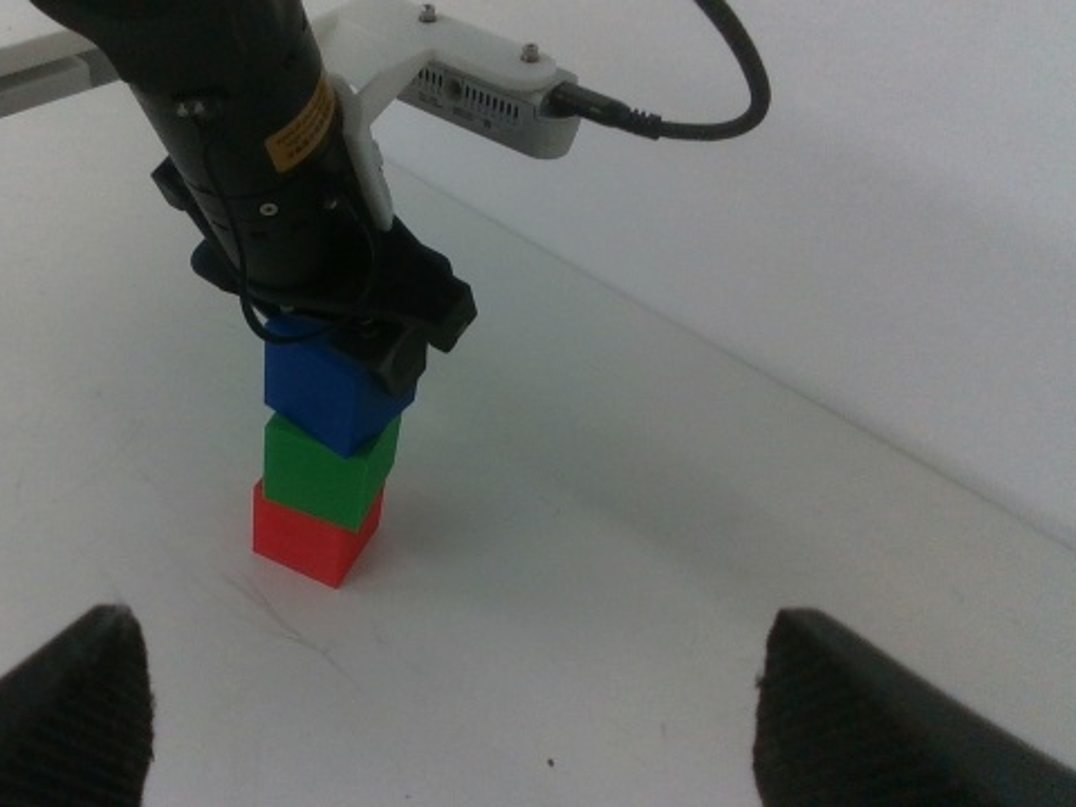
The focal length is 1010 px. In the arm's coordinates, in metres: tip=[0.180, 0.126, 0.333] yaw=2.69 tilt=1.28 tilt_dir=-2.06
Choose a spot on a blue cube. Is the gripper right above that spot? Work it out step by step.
Blue cube: pixel (335, 393)
Where the gripper would land: below the picture
Offset right in the picture ≈ -0.016 m
Offset up in the picture ≈ 0.265 m
Picture right, in the arm's axes = (cos(yaw), sin(yaw)) = (cos(2.69), sin(2.69)) = (-0.900, 0.436)
Picture up, in the arm's axes = (-sin(yaw), cos(yaw)) = (-0.436, -0.900)
Move = offset right × picture right + offset up × picture up = -0.016 × (-0.900, 0.436) + 0.265 × (-0.436, -0.900) = (-0.101, -0.245) m
Target = tip + move = (0.180, 0.126) + (-0.101, -0.245) = (0.079, -0.119) m
Length of the move = √((-0.101)² + (-0.245)²) = 0.265 m
Lined up (within 0.02 m)? 0.265 ≥ 0.02, so no
